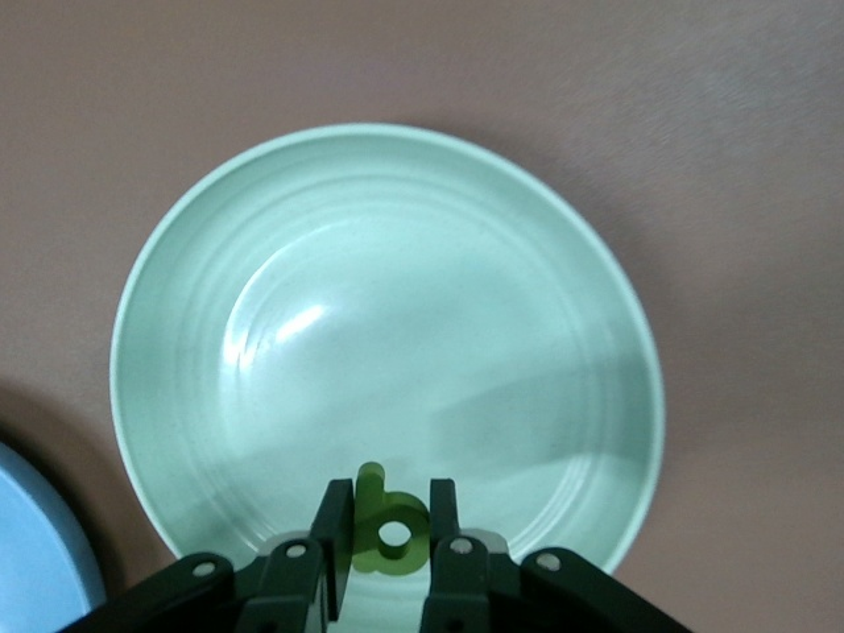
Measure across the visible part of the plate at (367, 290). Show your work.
Actual size ≈ 19.0 cm
Opposite edges: (113, 342), (654, 349)
Size in the image = √((654 - 113)² + (349 - 342)²) = 541 px
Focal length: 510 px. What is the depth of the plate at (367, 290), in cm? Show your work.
Depth = focal length × actual size / size in the image = 510 × 19.0 / 541 = 17.9 cm
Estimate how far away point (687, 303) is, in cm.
18.0
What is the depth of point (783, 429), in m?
0.18
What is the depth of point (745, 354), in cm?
18.0
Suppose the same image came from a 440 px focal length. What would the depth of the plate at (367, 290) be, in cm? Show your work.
Depth = focal length × actual size / size in the image = 440 × 19.0 / 541 = 15.5 cm
